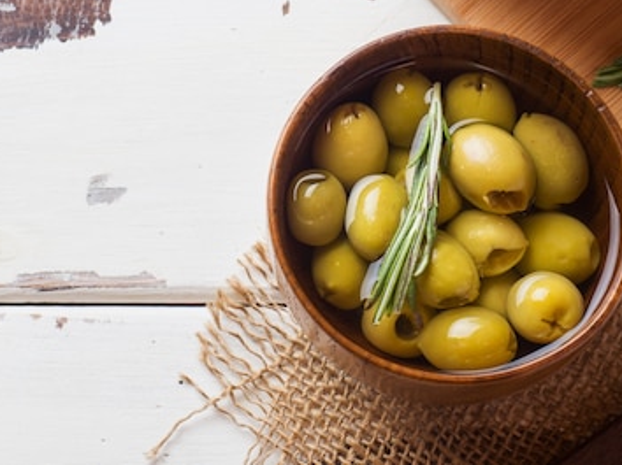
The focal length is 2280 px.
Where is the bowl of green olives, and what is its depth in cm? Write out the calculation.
Pixel: (464, 213)
Endpoints: (383, 37), (520, 388)
Apparent size = sqrt((520 - 383)^2 + (388 - 37)^2) = 377 px
Physical size ≈ 10.1 cm
Depth = focal length * physical size / apparent size = 2280 * 10.1 / 377 = 61.1 cm
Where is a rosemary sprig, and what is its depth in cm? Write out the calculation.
Pixel: (413, 214)
Endpoints: (378, 321), (440, 85)
Apparent size = sqrt((440 - 378)^2 + (321 - 85)^2) = 244 px
Physical size ≈ 6.4 cm
Depth = focal length * physical size / apparent size = 2280 * 6.4 / 244 = 59.8 cm
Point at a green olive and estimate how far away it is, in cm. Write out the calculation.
Pixel: (468, 339)
Endpoints: (420, 339), (517, 339)
Apparent size = 517 - 420 = 97 px
Physical size ≈ 2.5 cm
Depth = focal length * physical size / apparent size = 2280 * 2.5 / 97 = 58.8 cm
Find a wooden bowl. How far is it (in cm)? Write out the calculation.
Pixel: (531, 93)
Endpoints: (345, 371), (559, 62)
Apparent size = sqrt((559 - 345)^2 + (371 - 62)^2) = 376 px
Physical size ≈ 10.1 cm
Depth = focal length * physical size / apparent size = 2280 * 10.1 / 376 = 61.2 cm
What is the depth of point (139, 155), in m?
0.676
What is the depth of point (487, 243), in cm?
60.6
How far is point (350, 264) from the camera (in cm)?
61.1
